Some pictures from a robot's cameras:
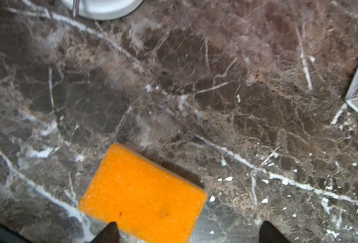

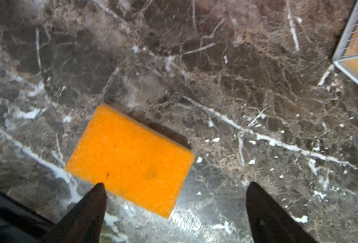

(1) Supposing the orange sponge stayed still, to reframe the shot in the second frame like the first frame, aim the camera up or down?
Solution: up
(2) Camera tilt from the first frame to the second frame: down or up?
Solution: down
